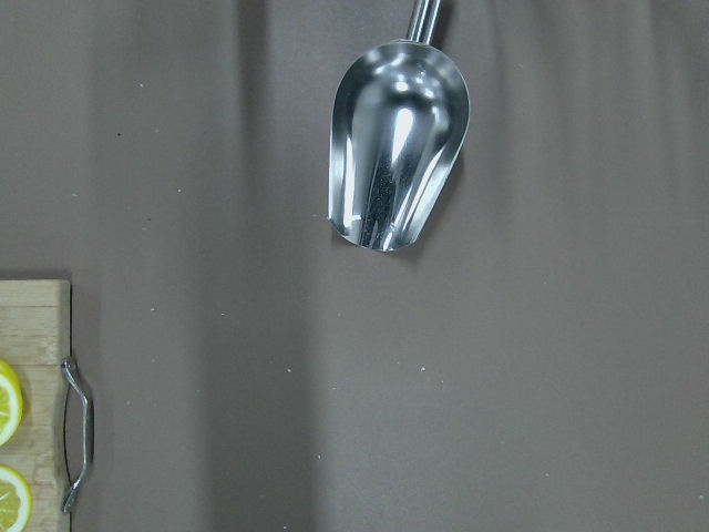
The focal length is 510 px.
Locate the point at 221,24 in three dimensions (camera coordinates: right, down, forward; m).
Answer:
(-0.106, -0.188, 0.401)

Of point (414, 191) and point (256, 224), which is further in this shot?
point (256, 224)

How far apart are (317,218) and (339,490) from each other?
20.4cm

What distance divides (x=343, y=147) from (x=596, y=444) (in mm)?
283

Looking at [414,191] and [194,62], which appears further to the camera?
[194,62]

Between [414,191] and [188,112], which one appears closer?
[414,191]

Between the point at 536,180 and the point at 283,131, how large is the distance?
196 mm

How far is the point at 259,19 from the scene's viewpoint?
0.40 m

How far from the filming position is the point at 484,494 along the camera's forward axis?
14.79 inches

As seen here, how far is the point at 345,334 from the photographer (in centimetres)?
38.6

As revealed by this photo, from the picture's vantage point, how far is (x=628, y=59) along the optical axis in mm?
385

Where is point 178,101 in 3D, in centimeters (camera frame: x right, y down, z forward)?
(-13.8, -12.7, 40.0)

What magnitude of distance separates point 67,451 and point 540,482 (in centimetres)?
35.6

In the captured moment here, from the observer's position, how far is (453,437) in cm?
37.9

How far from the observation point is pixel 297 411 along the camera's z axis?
1.262 ft

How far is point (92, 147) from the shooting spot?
1.316 ft

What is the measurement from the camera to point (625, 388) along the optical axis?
0.37 m

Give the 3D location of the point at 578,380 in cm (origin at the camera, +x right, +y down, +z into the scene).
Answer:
(16.4, 8.5, 37.6)

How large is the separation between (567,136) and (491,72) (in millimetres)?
75

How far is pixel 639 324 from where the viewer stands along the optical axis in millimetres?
376

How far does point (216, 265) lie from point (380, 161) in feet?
0.48
